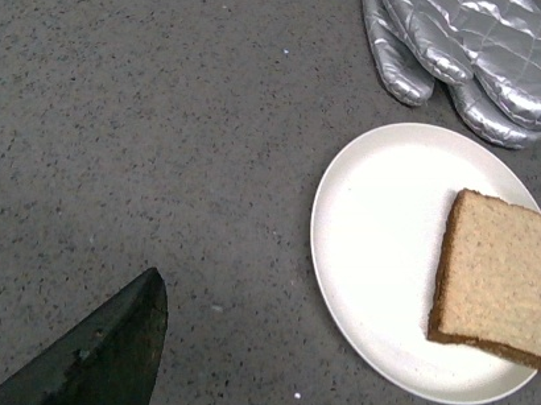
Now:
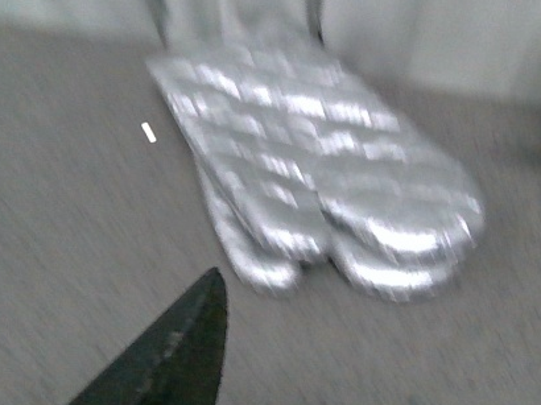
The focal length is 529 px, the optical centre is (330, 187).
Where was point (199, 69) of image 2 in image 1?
out of view
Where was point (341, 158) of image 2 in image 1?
[481, 15]
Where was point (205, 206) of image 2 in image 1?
[359, 13]
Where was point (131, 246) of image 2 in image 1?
[300, 21]
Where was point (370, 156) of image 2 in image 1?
[505, 22]
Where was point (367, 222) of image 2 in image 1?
[496, 72]
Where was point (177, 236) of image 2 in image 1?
[335, 29]
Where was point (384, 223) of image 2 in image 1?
[509, 78]
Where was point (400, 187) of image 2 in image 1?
[525, 57]
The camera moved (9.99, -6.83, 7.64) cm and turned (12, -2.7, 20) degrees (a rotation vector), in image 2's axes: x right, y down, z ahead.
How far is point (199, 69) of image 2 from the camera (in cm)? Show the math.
Same point in image 1: out of view, so can't triangulate
Depth by eye ≈ 42.4 cm
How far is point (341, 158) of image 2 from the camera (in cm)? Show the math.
Same point in image 1: (481, 15)
Lens distortion: small
Corrected for the turn = (481, 15) rotated by (-12, 2.7, -20) degrees = (452, 85)
Disparity in x = 452 - 341 = 111 px
Pixels from centre = 452 - 330 = 122 px
Depth = (focal length × move right - pixels from centre × move ahead) / disparity = (529 × 9.99 - 122 × 7.64) / 111 = (5284.71 - 932.08) / 111 = 4352.63 / 111 = 39.2 cm
